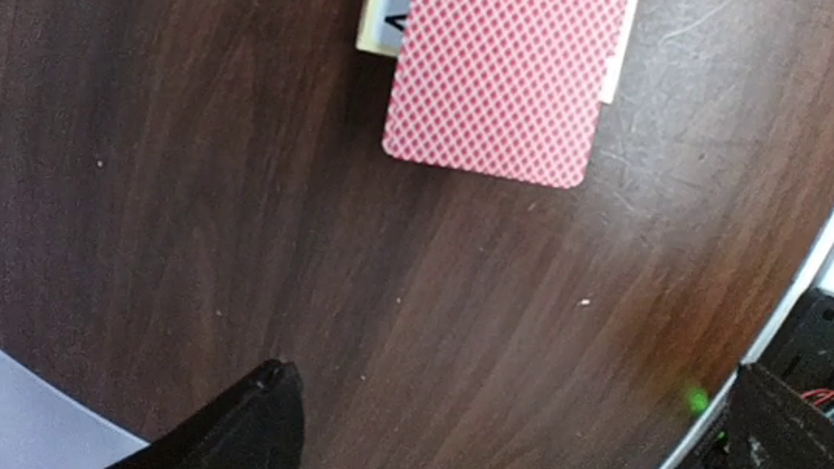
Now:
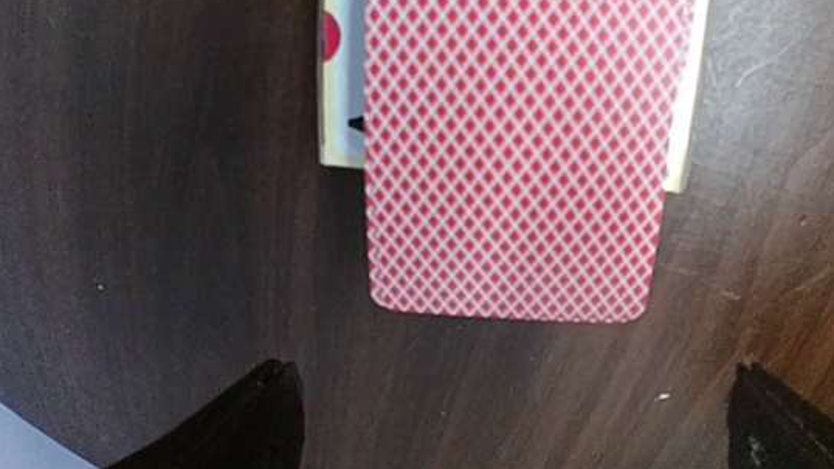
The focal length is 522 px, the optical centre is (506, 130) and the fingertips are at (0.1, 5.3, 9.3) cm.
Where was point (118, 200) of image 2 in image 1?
[146, 79]
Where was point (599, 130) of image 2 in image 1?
[558, 43]
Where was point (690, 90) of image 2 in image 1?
[623, 39]
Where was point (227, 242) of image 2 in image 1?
[243, 120]
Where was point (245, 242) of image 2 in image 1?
[260, 122]
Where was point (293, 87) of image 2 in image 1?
out of view
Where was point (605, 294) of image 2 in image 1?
[547, 168]
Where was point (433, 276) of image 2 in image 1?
[434, 131]
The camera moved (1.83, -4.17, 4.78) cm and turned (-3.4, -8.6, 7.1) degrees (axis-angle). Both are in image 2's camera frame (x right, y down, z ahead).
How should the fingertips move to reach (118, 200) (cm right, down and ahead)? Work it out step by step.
In image 1: (146, 79)
Lens distortion: too large to triangulate
Estimated depth ≈ 15.4 cm
Right of the camera ≈ -14.2 cm
Down from the camera ≈ 2.6 cm
Offset = (right, down, depth) - fingertips = (-14.2, 2.6, 15.4) - (0.1, 5.3, 9.3) = (-14.3, -2.7, 6.1) cm
Between the fingers? no
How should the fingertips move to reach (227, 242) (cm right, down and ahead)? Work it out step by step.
In image 1: (243, 120)
Lens distortion: too large to triangulate
Estimated depth ≈ 15.6 cm
Right of the camera ≈ -9.4 cm
Down from the camera ≈ 3.8 cm
Offset = (right, down, depth) - fingertips = (-9.4, 3.8, 15.6) - (0.1, 5.3, 9.3) = (-9.5, -1.5, 6.3) cm
Between the fingers? no
